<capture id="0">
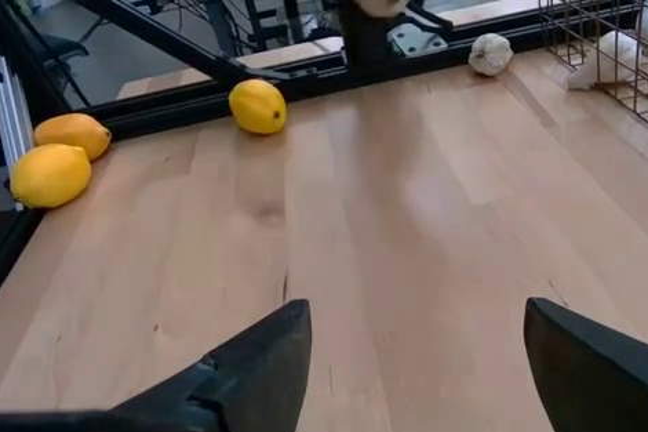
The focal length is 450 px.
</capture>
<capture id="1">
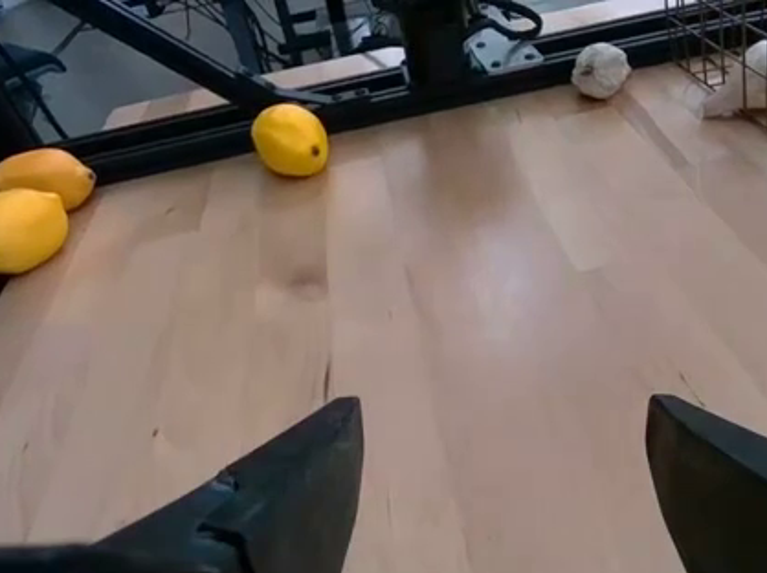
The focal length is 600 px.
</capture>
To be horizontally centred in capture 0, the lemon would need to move right.
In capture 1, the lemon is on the left.
